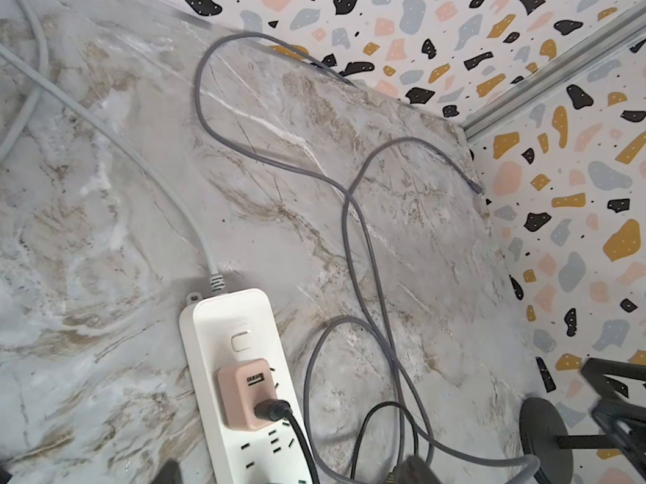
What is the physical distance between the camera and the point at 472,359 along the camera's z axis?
22.36 inches

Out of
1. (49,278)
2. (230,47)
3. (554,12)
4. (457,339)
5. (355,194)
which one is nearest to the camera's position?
(49,278)

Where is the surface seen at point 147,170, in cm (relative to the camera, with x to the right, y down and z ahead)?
(-15.5, -5.8, 34.9)

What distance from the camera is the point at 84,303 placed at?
0.28 metres

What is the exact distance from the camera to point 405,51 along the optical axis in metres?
0.61

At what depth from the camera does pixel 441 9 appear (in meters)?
0.56

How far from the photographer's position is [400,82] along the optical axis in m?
0.67

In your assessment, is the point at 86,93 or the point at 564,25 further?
the point at 564,25

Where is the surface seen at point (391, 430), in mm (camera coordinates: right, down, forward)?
(70, 185, 433)

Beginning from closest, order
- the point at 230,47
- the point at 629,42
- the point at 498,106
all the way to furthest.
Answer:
the point at 230,47 < the point at 629,42 < the point at 498,106

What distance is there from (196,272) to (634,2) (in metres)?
0.71

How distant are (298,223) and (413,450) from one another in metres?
0.26

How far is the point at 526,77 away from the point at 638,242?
0.30m

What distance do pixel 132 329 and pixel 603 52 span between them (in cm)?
77.3

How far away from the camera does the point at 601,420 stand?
0.28 meters

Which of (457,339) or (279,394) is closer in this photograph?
(279,394)

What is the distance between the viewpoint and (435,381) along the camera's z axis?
1.652 feet

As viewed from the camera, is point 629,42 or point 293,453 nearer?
point 293,453

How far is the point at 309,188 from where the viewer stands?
476 millimetres

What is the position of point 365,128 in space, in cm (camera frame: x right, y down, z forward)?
(5.6, -14.9, 59.0)

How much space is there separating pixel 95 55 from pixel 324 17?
28.6 cm

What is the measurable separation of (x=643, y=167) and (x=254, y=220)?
61.0 cm

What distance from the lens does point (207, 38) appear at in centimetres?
45.2
